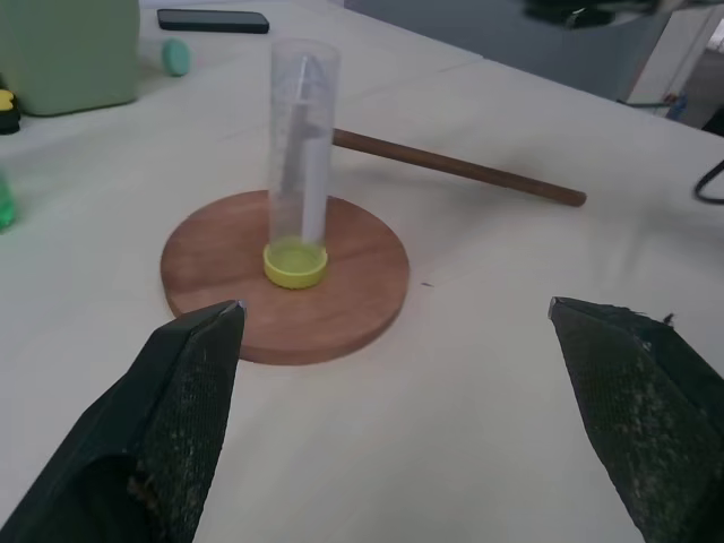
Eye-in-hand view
Distance of point (204, 417) relative to point (620, 381) (mm)? Return JSON.
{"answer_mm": 71}
What distance separates point (177, 432) from the camera (mm)? Return JSON.
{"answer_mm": 66}
Please report the distance between the lens and point (204, 417). [mm] Return JSON.
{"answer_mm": 76}
Please tell me the depth of point (388, 156) as seen from the camera. [mm] Return JSON.
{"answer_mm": 321}
